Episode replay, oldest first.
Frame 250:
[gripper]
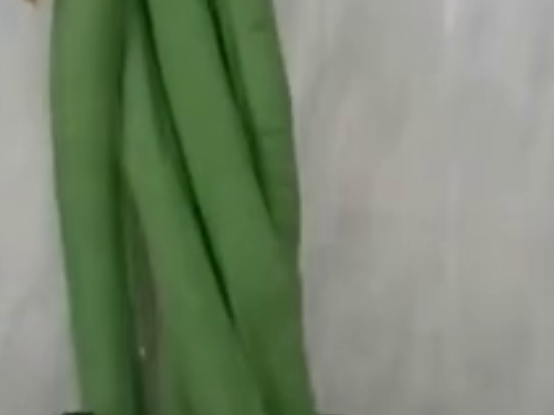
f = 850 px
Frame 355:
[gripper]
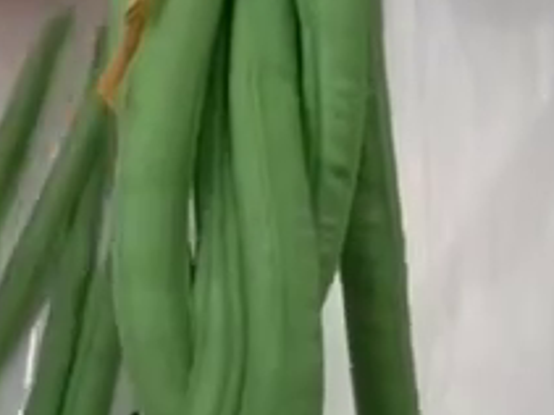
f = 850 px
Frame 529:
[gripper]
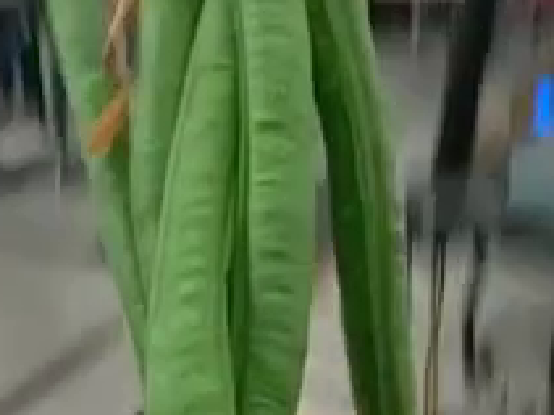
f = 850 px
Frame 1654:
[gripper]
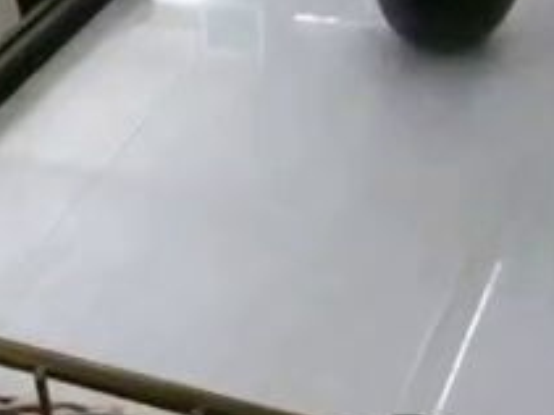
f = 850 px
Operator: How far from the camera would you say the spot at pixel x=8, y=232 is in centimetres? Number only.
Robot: 35.3
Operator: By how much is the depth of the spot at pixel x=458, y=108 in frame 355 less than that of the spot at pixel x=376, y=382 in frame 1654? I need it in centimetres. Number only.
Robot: 9.3
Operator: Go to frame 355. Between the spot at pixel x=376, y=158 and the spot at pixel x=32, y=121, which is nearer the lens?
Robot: spot at pixel x=376, y=158
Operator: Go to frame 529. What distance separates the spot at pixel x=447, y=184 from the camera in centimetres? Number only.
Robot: 117.5
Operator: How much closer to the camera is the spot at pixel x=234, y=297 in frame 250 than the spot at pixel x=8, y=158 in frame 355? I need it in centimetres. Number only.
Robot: 7.1
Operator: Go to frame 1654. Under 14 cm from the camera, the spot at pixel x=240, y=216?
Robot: No.
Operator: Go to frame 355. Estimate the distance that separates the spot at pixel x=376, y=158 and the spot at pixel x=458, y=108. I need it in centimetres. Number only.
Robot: 9.8
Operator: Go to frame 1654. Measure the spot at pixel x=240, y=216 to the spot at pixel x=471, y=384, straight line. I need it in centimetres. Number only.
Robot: 11.5
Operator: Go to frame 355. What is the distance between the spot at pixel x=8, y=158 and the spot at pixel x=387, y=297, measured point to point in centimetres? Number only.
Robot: 10.6
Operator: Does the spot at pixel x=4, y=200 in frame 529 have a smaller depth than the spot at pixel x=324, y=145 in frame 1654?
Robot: No.
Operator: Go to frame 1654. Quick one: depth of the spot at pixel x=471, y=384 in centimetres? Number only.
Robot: 28.7
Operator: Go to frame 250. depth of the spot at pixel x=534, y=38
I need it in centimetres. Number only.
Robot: 14.4
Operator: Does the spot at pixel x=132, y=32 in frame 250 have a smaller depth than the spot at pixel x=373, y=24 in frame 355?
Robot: No.
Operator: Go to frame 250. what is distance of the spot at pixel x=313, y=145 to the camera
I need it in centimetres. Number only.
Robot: 13.2
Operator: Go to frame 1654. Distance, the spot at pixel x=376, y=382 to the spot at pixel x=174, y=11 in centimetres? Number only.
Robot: 26.6
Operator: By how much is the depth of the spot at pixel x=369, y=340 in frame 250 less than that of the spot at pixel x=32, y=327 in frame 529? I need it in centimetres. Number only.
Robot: 266.4
